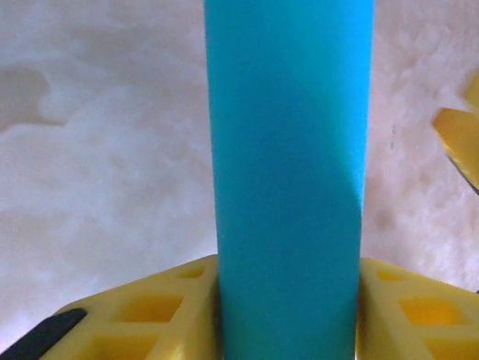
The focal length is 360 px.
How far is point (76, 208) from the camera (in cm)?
16.5
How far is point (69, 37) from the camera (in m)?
0.16
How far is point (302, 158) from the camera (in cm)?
6.2
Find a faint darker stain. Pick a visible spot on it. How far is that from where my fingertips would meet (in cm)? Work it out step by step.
Where the fingertips would meet: at (291, 274), depth ≈ 9.4 cm
Faint darker stain: at (23, 86), depth ≈ 14.9 cm
Forward = object depth - fingertip depth = 14.9 - 9.4 = 5.5 cm
Right of the fingertips ≈ -11.1 cm
Down from the fingertips ≈ -5.8 cm
Distance = sqrt(forward^2 + right^2 + down^2) = sqrt(5.5^2 + (-11.1)^2 + (-5.8)^2) = 13.7 cm
